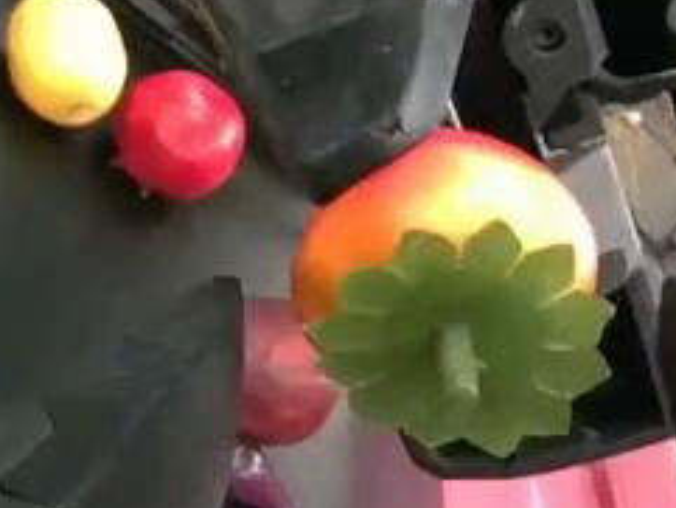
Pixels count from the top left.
grip width for the green calyx near (x=458, y=335): 25 mm.
